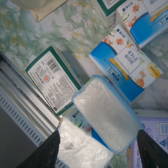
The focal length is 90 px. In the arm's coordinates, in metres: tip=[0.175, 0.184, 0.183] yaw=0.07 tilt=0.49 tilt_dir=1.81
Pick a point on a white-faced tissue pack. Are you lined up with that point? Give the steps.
White-faced tissue pack: pixel (104, 113)
Where the gripper would land: (98, 120)
Gap right in the picture ≈ 0.008 m
Gap up in the picture ≈ 0.010 m
Picture right, in the arm's axes = (cos(yaw), sin(yaw)) = (cos(0.07), sin(0.07)) = (0.998, 0.070)
Picture up, in the arm's axes = (-sin(yaw), cos(yaw)) = (-0.070, 0.998)
Move = gap right × picture right + gap up × picture up = 0.008 × (0.998, 0.070) + 0.010 × (-0.070, 0.998) = (0.007, 0.011) m
Goal = tip + move = (0.175, 0.184) + (0.007, 0.011) = (0.182, 0.195) m
Length of the move = √(0.007² + 0.011²) = 0.013 m
Lined up (within 0.02 m)? 0.013 < 0.02, so yes
